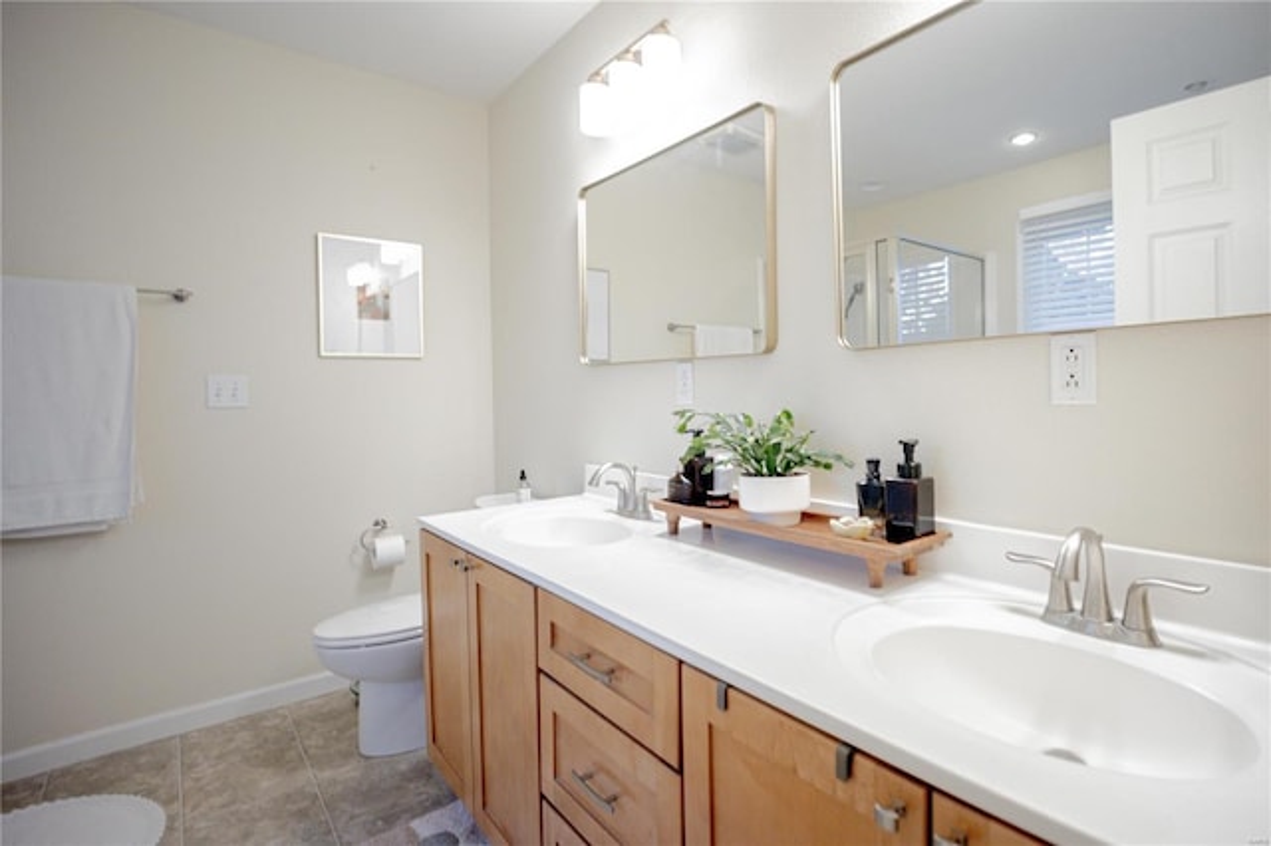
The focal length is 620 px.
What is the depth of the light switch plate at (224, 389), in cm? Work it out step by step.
Edge pixels: (205, 391), (248, 391)
Physical span ≈ 15.1 cm
Span in the image = 248 - 205 = 43 px
Distance = focal length * physical span / span in the image = 620 * 15.1 / 43 = 217.7 cm
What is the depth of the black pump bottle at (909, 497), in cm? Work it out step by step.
Edge pixels: (906, 440), (910, 541)
Physical span ≈ 18.3 cm
Span in the image = sqrt((910 - 906)^2 + (541 - 440)^2) = 101 px
Distance = focal length * physical span / span in the image = 620 * 18.3 / 101 = 112.3 cm
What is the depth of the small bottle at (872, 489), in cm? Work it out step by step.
Edge pixels: (870, 458), (870, 519)
Physical span ≈ 11.8 cm
Span in the image = 519 - 458 = 61 px
Distance = focal length * physical span / span in the image = 620 * 11.8 / 61 = 119.9 cm
